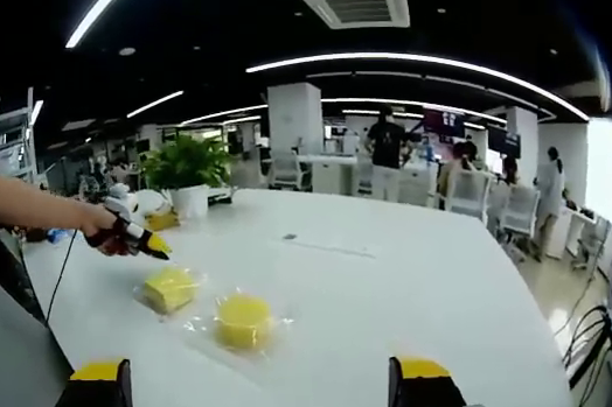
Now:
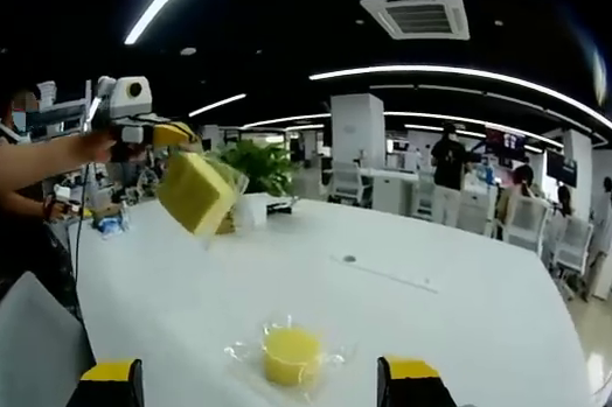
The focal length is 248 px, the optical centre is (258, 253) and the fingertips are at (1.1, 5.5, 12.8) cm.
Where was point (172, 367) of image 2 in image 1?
[138, 349]
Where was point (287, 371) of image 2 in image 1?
[241, 334]
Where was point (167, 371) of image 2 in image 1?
[135, 353]
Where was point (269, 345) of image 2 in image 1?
[222, 315]
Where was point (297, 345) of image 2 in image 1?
[246, 310]
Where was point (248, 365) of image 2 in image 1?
[206, 336]
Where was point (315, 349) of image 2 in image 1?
[265, 312]
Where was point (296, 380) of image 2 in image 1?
[251, 342]
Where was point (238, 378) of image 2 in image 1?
[199, 348]
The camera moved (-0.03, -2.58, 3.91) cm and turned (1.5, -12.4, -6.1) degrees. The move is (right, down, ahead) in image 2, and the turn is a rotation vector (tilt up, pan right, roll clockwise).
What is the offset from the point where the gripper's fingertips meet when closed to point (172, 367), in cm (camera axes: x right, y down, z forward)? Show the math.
Same point in image 1: (138, 349)
Lens distortion: too large to triangulate
Depth by eye ~ 31.7 cm
Right of the camera ~ -12.6 cm
Down from the camera ~ 16.7 cm
From the fingertips = (right, down, depth) - fingertips = (-12.6, 16.7, 31.7) - (1.1, 5.5, 12.8) = (-13.7, 11.2, 18.9) cm
Would the fingertips close on that exact spot? no
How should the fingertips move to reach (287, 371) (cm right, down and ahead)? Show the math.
Same point in image 1: (241, 334)
Lens distortion: too large to triangulate
Depth by eye ~ 27.6 cm
Right of the camera ~ 3.5 cm
Down from the camera ~ 14.4 cm
From the fingertips = (right, down, depth) - fingertips = (3.5, 14.4, 27.6) - (1.1, 5.5, 12.8) = (2.4, 8.9, 14.8) cm
Would the fingertips close on that exact spot? no
